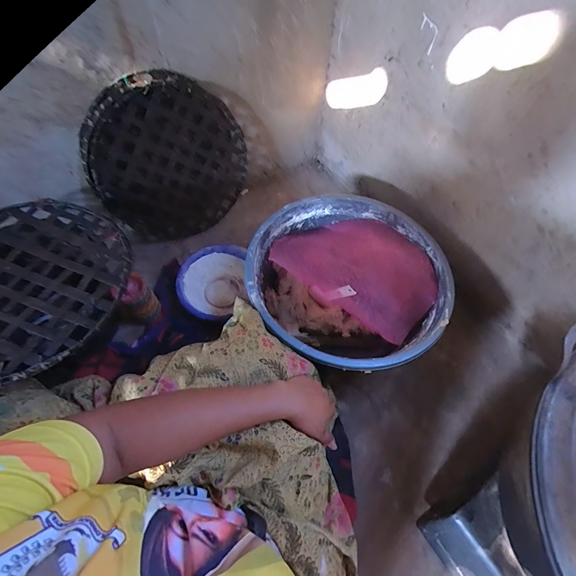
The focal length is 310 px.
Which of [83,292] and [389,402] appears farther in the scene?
[389,402]

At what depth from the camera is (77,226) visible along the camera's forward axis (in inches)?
23.74

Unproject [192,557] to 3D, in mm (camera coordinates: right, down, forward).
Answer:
(-74, 209, 239)

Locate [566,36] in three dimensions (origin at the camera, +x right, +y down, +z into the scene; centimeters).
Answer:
(39.9, -36.1, 44.3)

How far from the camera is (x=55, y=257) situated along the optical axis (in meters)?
0.567

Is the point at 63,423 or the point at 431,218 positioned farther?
the point at 431,218

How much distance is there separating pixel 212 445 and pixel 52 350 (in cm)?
29.3

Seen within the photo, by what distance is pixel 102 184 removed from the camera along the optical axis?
699 millimetres

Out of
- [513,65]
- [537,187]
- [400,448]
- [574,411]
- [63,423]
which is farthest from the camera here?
[400,448]

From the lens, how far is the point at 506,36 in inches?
19.63

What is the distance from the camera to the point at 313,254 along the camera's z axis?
0.684m

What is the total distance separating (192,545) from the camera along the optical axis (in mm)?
248

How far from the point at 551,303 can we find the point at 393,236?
1.117 feet

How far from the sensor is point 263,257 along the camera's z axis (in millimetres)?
706

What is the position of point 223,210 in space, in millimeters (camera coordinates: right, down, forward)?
(-192, -231, 916)

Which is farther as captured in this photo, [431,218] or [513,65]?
[431,218]

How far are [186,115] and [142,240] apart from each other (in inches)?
13.64

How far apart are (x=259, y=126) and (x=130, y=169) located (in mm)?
374

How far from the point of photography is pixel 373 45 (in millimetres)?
704

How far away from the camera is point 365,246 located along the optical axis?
27.51 inches

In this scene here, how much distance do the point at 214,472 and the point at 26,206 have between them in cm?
59.3

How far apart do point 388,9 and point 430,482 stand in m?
0.950

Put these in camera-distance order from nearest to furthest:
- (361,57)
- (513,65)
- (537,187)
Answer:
(513,65) → (537,187) → (361,57)
